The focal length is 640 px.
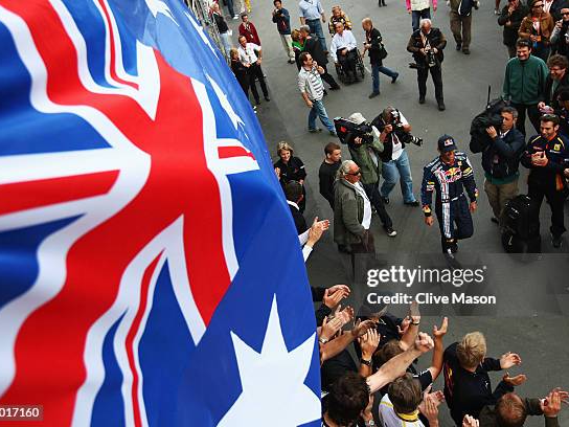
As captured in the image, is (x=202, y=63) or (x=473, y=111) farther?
(x=473, y=111)

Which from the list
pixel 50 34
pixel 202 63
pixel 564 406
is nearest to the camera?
pixel 50 34

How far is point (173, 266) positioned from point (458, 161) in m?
4.89

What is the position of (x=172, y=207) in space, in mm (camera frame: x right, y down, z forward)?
(-288, -15, 1638)

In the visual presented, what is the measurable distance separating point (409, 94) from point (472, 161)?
2.61 meters

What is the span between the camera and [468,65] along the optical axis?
36.3 feet

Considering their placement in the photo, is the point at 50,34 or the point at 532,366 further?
the point at 532,366

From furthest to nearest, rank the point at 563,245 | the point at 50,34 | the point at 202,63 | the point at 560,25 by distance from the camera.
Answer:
1. the point at 560,25
2. the point at 563,245
3. the point at 202,63
4. the point at 50,34

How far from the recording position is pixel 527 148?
6262mm

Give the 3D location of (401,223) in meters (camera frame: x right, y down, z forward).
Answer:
(1.41, 0.12, 7.65)

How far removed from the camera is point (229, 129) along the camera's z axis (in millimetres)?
2123

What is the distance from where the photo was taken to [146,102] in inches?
67.4

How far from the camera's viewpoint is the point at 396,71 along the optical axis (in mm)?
11470

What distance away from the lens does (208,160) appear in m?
1.83

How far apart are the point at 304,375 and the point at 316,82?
746 cm

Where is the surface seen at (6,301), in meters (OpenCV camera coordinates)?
(-0.53, 0.17, 1.21)

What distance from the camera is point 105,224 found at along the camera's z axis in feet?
4.72

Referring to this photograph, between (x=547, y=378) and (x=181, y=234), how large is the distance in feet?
15.8

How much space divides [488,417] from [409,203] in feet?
13.4

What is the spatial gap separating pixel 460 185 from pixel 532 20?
400 centimetres

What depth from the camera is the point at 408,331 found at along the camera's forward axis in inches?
185

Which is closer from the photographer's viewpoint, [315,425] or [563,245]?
[315,425]

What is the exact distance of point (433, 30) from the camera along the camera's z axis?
9326 mm
